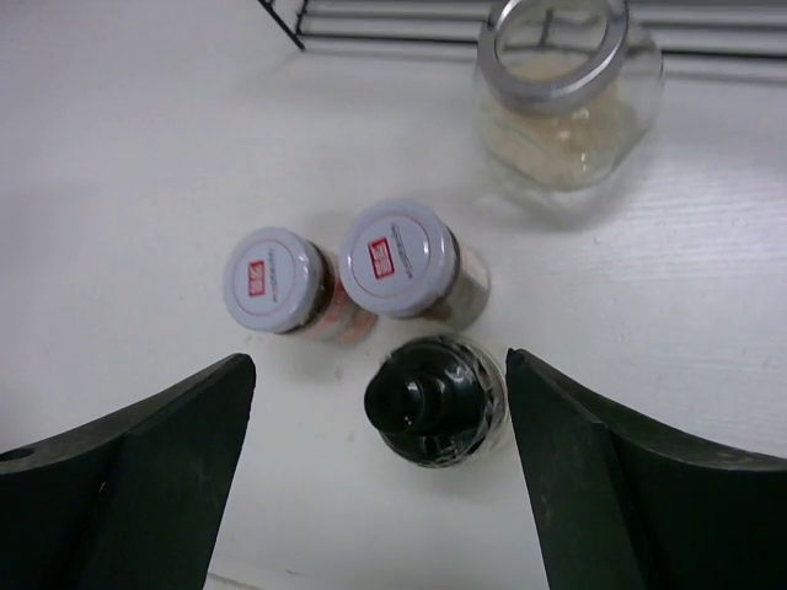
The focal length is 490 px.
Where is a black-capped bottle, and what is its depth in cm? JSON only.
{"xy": [433, 403], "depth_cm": 19.2}
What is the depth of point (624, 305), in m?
0.289
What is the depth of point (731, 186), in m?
0.278
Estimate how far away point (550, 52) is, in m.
0.231
